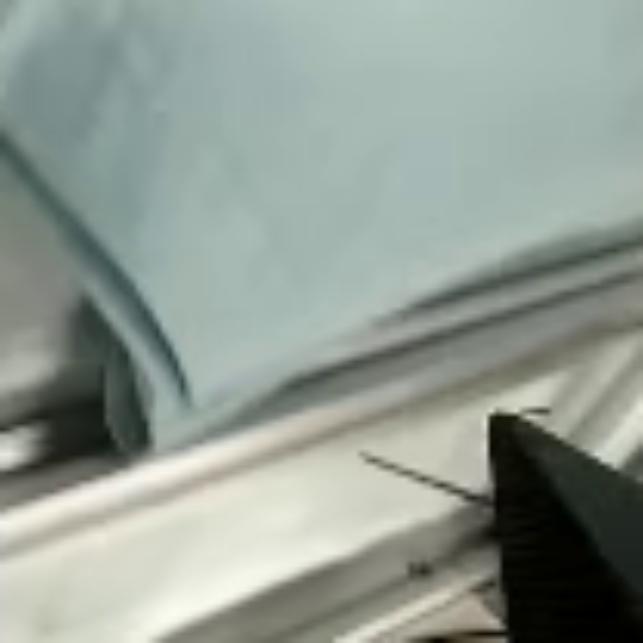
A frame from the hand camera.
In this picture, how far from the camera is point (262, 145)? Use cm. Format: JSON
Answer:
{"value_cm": 23.7}
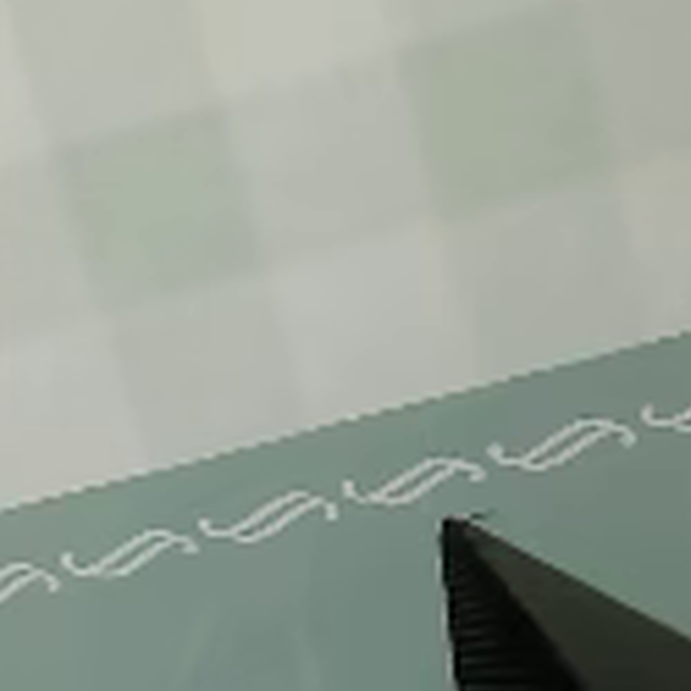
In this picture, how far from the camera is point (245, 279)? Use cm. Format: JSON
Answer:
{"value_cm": 30.0}
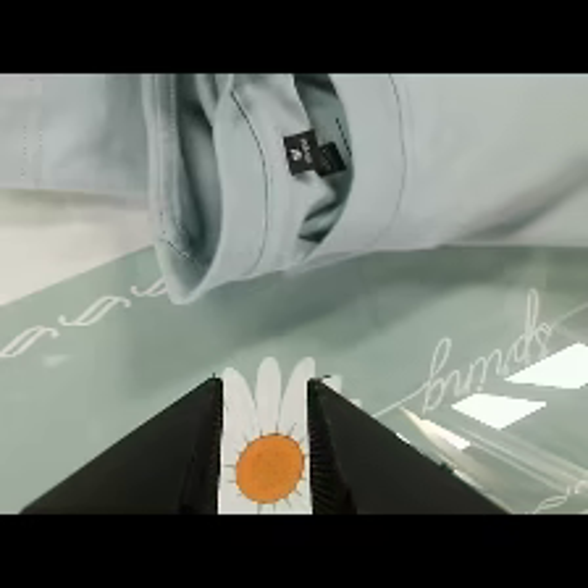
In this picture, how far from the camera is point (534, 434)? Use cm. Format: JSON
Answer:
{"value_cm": 38.3}
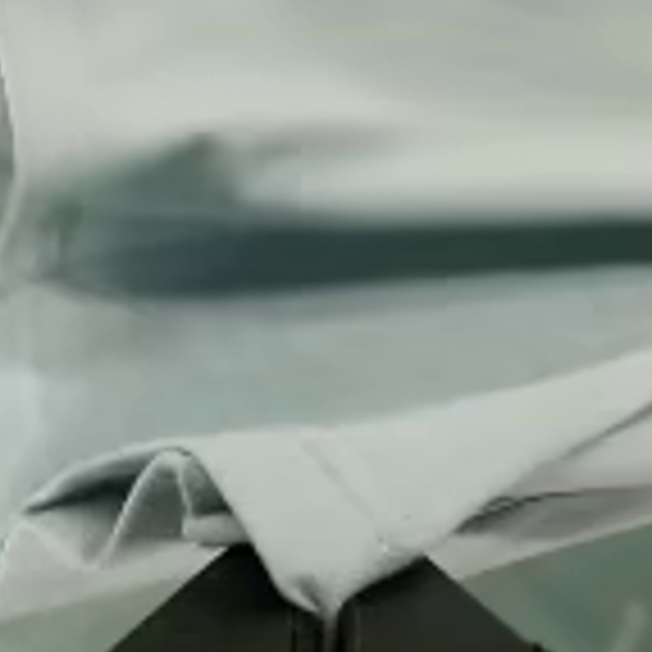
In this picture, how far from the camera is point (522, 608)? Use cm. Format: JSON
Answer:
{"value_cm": 33.5}
